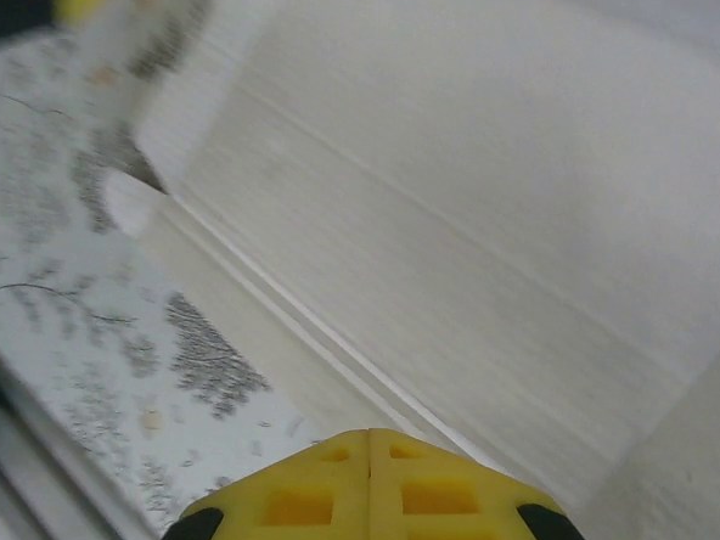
Question: Give me the depth of point x=692, y=220. Tell me briefly.
Answer: Roughly 12.4 cm from the viewpoint.

Question: depth from camera for point x=259, y=49
Tell me briefly.
Answer: 18.8 cm, roughly.

Question: Work out how far point x=318, y=406 is from the camera's viewpoint. Answer in a sentence.
Answer: That's 16.5 cm.

Question: Has point x=318, y=290 got more than 7 cm of space between it and the camera? (yes/no)
Answer: Yes.

Question: Does point x=95, y=502 appear closer to the camera than point x=320, y=352 in this picture? (yes/no)
Answer: No.

